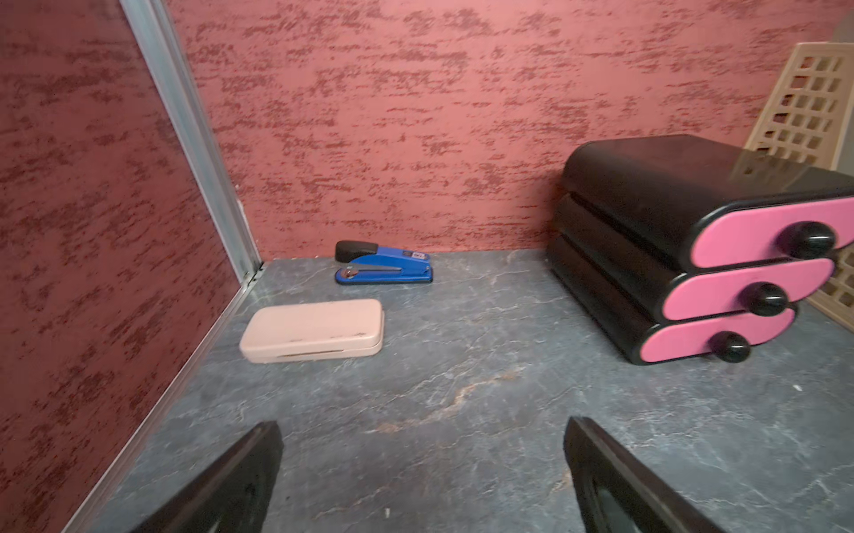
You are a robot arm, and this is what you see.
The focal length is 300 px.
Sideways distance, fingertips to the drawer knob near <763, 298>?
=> right 309 millimetres
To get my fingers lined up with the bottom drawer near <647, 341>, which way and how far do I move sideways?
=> right 232 millimetres
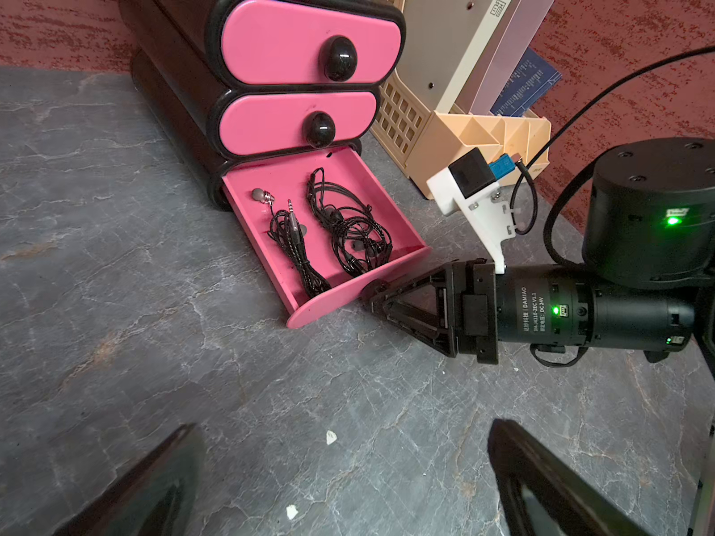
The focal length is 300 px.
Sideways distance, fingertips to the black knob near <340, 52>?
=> left 5 millimetres
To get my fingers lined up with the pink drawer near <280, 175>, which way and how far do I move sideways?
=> left 77 millimetres
